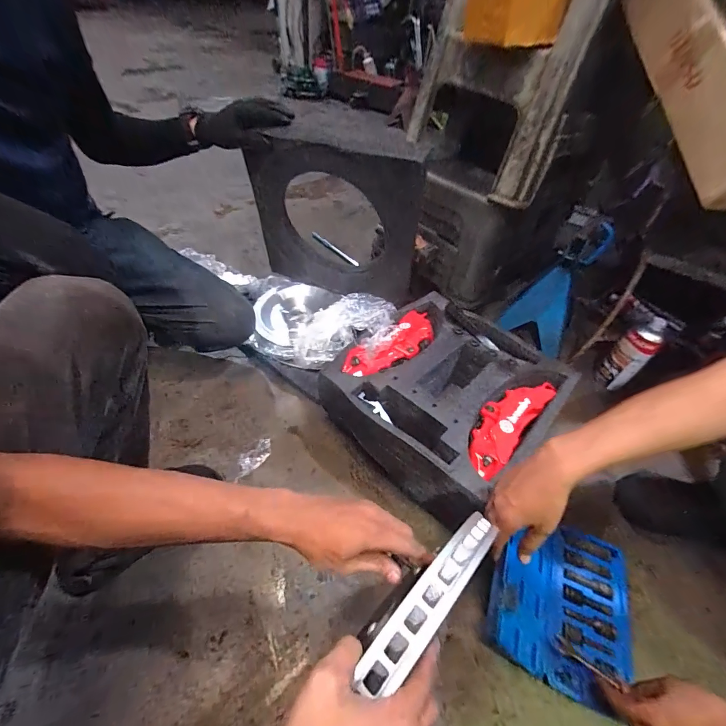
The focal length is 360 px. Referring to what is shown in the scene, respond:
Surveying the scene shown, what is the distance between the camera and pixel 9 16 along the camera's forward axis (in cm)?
58.2

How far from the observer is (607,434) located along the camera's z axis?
0.46m

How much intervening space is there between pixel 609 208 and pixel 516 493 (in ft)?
4.70

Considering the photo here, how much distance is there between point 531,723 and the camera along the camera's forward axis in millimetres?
534

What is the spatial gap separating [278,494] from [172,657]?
1.354ft

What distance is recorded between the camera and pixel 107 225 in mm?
725

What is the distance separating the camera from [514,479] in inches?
20.15

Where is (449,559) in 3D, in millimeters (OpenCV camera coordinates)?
(82, 186, 343)

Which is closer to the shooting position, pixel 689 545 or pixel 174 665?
pixel 174 665

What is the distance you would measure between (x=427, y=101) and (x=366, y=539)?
118.5 cm

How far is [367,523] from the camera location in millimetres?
374

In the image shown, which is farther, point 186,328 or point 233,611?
point 186,328

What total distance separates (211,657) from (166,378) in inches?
24.17

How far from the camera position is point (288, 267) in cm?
106.4

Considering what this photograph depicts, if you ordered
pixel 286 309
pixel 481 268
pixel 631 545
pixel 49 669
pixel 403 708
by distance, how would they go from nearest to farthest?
pixel 403 708, pixel 49 669, pixel 631 545, pixel 286 309, pixel 481 268

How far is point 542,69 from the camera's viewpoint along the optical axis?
2.504 feet

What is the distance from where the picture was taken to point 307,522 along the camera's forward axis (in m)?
0.37

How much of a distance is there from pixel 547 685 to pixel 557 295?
2.847 ft

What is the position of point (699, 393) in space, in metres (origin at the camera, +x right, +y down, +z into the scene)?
(0.417, 0.037, 0.449)

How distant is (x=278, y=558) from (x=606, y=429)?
22.35 inches

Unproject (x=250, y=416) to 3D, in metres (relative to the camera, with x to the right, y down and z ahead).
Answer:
(-0.265, 0.126, 0.850)

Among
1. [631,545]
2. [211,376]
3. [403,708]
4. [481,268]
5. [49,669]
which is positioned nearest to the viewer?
[403,708]

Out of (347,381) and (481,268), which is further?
(481,268)
